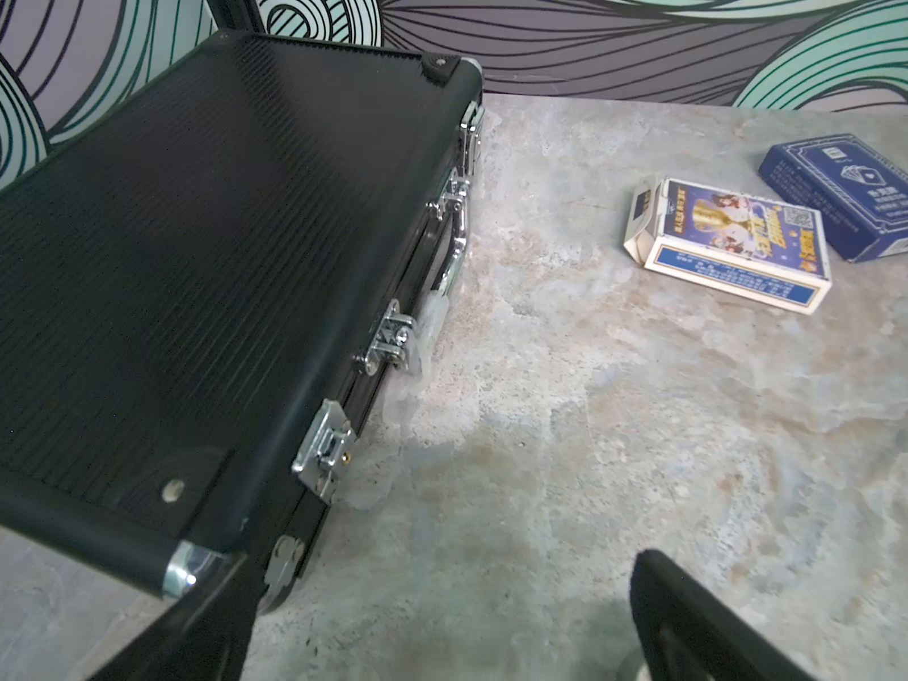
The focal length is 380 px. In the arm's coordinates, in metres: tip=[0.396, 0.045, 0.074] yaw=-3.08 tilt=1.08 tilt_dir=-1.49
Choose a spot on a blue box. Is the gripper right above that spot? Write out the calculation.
Blue box: pixel (882, 214)
Where the gripper would land: (450, 590)
Gap right in the picture ≈ 0.259 m
Gap up in the picture ≈ 0.176 m
Picture right, in the arm's axes = (cos(yaw), sin(yaw)) = (cos(-3.08), sin(-3.08)) = (-0.998, -0.062)
Picture up, in the arm's axes = (-sin(yaw), cos(yaw)) = (0.062, -0.998)
Move = gap right × picture right + gap up × picture up = 0.259 × (-0.998, -0.062) + 0.176 × (0.062, -0.998) = (-0.248, -0.192) m
Target = tip + move = (0.396, 0.045) + (-0.248, -0.192) = (0.148, -0.147) m
Length of the move = √((-0.248)² + (-0.192)²) = 0.314 m
Lined up (within 0.02 m)? 0.314 ≥ 0.02, so no
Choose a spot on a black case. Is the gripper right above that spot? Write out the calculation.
Black case: pixel (144, 313)
Where the gripper would land: (450, 590)
Gap right in the picture ≈ -0.119 m
Gap up in the picture ≈ 0.084 m
Picture right, in the arm's axes = (cos(yaw), sin(yaw)) = (cos(-3.08), sin(-3.08)) = (-0.998, -0.062)
Picture up, in the arm's axes = (-sin(yaw), cos(yaw)) = (0.062, -0.998)
Move = gap right × picture right + gap up × picture up = -0.119 × (-0.998, -0.062) + 0.084 × (0.062, -0.998) = (0.124, -0.076) m
Target = tip + move = (0.396, 0.045) + (0.124, -0.076) = (0.520, -0.031) m
Length of the move = √(0.124² + (-0.076)²) = 0.145 m
Lined up (within 0.02 m)? 0.145 ≥ 0.02, so no
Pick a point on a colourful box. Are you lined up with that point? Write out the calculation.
Colourful box: pixel (742, 244)
Where the gripper would land: (450, 590)
Gap right in the picture ≈ 0.172 m
Gap up in the picture ≈ 0.159 m
Picture right, in the arm's axes = (cos(yaw), sin(yaw)) = (cos(-3.08), sin(-3.08)) = (-0.998, -0.062)
Picture up, in the arm's axes = (-sin(yaw), cos(yaw)) = (0.062, -0.998)
Move = gap right × picture right + gap up × picture up = 0.172 × (-0.998, -0.062) + 0.159 × (0.062, -0.998) = (-0.162, -0.169) m
Target = tip + move = (0.396, 0.045) + (-0.162, -0.169) = (0.234, -0.124) m
Length of the move = √((-0.162)² + (-0.169)²) = 0.234 m
Lined up (within 0.02 m)? 0.234 ≥ 0.02, so no
